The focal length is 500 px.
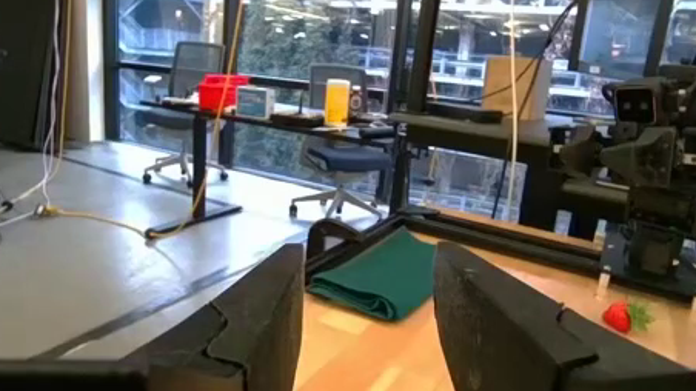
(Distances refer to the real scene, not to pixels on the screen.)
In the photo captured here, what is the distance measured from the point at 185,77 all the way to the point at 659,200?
3.038m

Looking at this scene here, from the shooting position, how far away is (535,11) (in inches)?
103.25

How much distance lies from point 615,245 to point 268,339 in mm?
823

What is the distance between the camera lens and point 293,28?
3359 millimetres

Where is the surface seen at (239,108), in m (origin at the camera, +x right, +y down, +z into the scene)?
(-0.500, -0.400, 2.258)

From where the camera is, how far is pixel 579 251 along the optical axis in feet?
2.527

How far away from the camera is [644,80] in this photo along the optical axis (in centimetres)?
55.5

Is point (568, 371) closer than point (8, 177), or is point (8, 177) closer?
point (568, 371)

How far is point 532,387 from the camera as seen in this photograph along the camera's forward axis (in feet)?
0.218

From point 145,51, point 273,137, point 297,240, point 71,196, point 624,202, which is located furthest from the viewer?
point 145,51

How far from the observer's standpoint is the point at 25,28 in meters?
3.396

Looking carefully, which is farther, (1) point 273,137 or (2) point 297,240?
(1) point 273,137

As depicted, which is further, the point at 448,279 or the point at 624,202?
the point at 624,202

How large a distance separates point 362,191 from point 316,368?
2.595 meters

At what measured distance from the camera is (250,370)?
0.062 metres

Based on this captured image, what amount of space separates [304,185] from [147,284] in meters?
1.619

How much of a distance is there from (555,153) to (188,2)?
3605 millimetres

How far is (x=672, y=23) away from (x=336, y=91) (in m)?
1.645

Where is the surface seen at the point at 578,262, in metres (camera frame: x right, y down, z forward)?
(0.329, 0.095, 0.729)

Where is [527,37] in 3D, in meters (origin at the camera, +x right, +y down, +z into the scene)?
(0.948, -0.839, 2.658)

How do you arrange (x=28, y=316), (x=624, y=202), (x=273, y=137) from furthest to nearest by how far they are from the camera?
(x=273, y=137)
(x=28, y=316)
(x=624, y=202)

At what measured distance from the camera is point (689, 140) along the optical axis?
1.660 feet

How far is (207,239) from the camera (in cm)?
254.3
